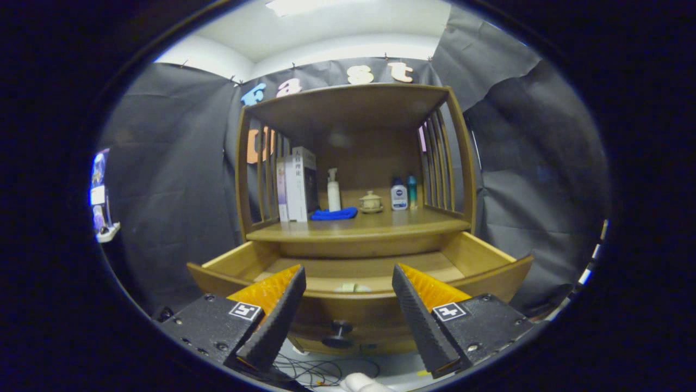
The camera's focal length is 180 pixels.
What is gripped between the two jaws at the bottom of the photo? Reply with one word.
Nothing
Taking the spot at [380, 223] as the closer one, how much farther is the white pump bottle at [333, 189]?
173 mm
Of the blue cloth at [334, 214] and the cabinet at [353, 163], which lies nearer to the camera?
the blue cloth
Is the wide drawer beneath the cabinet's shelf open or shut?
The wide drawer is open.
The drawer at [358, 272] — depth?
372 mm
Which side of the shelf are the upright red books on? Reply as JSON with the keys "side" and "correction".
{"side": "left", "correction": "The upright books are mostly white, not red."}
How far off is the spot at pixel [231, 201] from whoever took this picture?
1028 mm
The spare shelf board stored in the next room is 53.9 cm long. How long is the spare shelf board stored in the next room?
The spare shelf board is 53.9 cm long.
